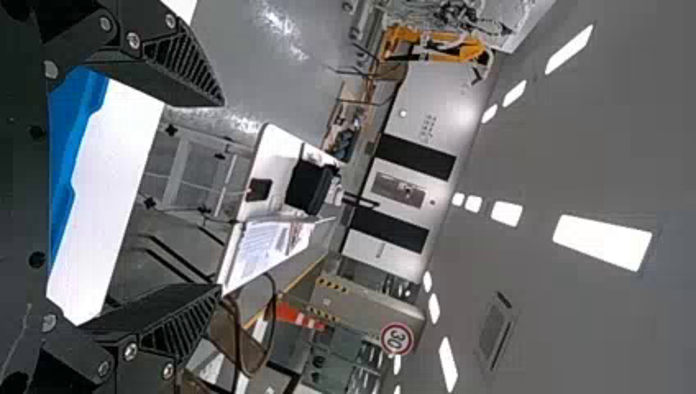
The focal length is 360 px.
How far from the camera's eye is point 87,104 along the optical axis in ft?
1.134

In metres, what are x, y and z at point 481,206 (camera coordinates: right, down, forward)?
(2.363, 0.191, 6.303)

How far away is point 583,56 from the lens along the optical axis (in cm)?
419.4

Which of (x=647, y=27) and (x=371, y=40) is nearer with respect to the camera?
(x=647, y=27)

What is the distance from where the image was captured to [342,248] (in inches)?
370.24

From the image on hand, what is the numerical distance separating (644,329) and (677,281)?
1.079 ft

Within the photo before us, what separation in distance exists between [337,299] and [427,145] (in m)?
4.439

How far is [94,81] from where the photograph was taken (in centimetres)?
34.3

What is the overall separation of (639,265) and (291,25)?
2.988 meters

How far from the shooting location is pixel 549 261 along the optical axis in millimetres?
3339

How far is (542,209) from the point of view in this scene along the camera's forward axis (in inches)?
152.72

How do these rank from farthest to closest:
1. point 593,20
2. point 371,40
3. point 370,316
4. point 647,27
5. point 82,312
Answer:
point 370,316 → point 371,40 → point 593,20 → point 647,27 → point 82,312

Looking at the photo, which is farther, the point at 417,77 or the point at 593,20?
the point at 417,77

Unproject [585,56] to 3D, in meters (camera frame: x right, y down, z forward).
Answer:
(2.794, -1.641, 4.159)

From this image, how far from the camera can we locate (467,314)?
5110mm

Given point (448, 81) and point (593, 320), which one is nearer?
point (593, 320)

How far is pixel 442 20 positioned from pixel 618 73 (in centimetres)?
176.5

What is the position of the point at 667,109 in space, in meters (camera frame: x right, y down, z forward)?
(2.240, -0.607, 2.477)

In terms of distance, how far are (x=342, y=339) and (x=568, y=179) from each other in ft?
25.478

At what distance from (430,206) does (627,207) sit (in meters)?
6.646

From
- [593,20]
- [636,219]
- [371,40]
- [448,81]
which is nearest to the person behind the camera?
[636,219]

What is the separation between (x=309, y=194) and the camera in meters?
1.481

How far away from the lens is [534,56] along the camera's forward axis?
626.4 centimetres
